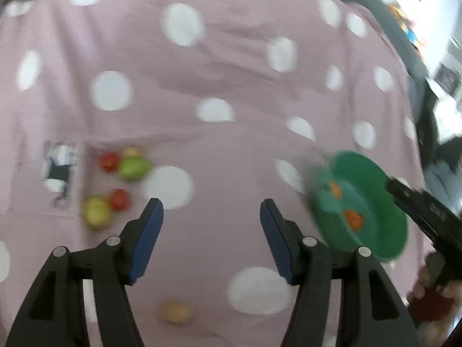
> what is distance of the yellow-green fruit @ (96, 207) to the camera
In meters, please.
About 0.191 meters.
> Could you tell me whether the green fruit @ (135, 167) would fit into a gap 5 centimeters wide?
Yes
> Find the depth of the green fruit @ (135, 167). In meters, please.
0.245 meters, roughly.
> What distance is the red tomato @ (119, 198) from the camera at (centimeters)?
Somewhere near 21.8 centimeters.
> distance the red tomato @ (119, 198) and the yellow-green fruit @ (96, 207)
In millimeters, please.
My estimate is 33 millimeters.
